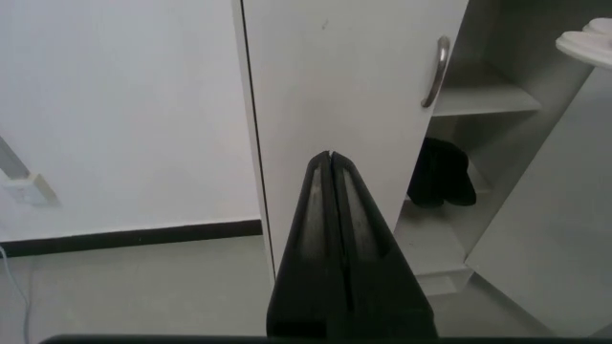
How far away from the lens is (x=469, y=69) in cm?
63.0

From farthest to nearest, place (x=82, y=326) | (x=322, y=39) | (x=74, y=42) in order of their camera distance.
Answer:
1. (x=82, y=326)
2. (x=74, y=42)
3. (x=322, y=39)

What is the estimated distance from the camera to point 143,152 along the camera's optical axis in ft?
2.394

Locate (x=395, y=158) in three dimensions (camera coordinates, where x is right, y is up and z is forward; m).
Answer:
(0.133, 0.026, 0.465)

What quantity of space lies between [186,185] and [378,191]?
1.723ft

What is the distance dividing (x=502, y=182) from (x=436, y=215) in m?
0.258

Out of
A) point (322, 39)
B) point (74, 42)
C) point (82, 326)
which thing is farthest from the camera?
point (82, 326)

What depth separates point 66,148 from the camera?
0.700 metres

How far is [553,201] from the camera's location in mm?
545

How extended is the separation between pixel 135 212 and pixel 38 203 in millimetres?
217

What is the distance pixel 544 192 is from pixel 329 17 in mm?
502

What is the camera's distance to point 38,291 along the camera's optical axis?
0.848 meters

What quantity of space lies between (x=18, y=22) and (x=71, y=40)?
0.246ft

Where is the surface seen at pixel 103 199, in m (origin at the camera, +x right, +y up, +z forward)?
(-0.526, -0.062, 0.811)

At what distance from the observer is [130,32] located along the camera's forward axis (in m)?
0.562

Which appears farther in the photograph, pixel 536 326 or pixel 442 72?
pixel 536 326

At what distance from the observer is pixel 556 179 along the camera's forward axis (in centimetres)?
52.6

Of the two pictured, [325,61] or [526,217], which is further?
[526,217]

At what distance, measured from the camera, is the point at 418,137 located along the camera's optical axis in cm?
44.4

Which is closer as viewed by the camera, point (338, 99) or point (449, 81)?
point (338, 99)

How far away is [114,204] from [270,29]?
0.736 meters

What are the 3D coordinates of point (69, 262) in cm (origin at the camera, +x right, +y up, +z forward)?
(-68.6, -25.2, 90.1)

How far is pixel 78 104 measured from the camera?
637mm
